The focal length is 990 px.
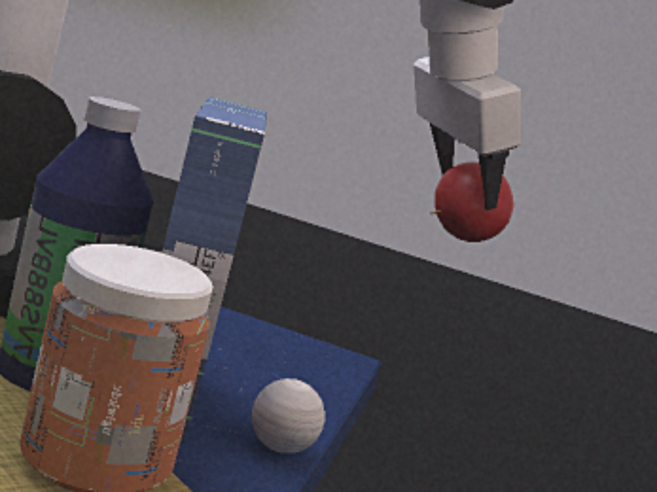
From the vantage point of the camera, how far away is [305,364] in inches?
29.10

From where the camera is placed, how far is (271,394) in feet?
1.881

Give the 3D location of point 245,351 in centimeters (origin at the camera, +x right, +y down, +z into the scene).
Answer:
(-6.1, 7.7, 73.2)

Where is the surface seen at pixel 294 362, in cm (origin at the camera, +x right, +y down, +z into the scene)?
(-2.5, 8.6, 73.7)

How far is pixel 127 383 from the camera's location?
1.533 ft

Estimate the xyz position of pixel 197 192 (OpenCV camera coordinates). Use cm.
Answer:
(-7.0, -2.9, 53.1)

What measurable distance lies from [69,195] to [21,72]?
13.7cm

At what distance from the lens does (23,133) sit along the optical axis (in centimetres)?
63.8

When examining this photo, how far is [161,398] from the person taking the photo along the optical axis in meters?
0.479

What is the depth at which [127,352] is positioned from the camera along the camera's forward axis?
463 millimetres

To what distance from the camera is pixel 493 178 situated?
3.061 feet

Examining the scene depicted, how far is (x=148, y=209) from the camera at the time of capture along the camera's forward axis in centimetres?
57.7

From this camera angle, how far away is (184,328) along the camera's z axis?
47.7cm
